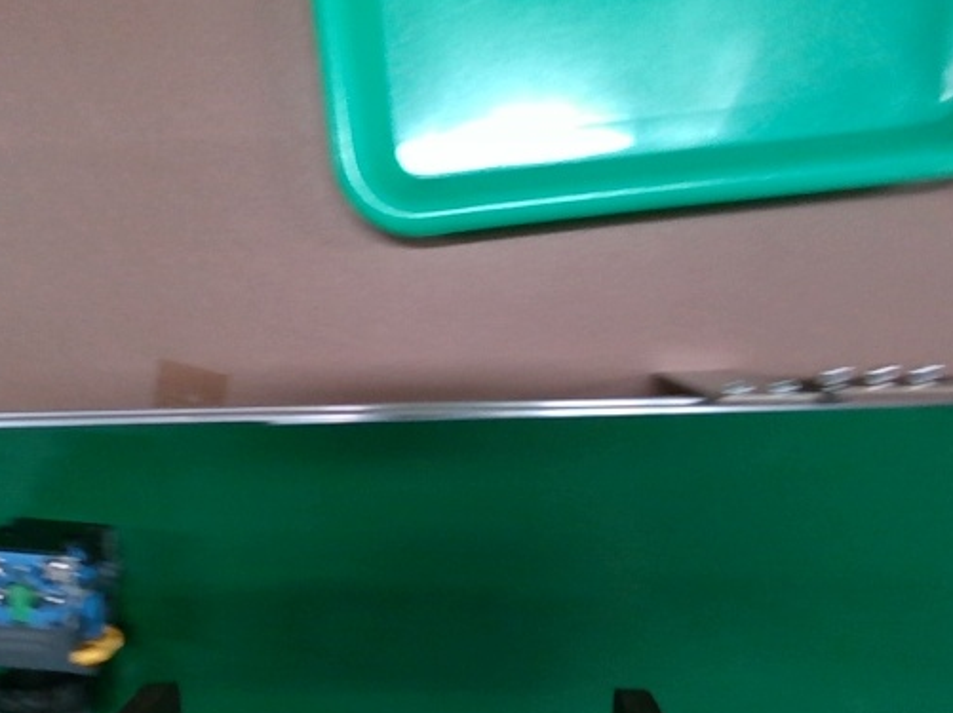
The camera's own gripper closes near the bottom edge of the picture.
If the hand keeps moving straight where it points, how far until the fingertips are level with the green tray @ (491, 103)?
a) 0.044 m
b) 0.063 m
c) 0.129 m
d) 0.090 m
c
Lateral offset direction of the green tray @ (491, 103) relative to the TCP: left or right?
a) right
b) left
a
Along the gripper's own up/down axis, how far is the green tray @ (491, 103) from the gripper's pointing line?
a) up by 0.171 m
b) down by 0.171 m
a
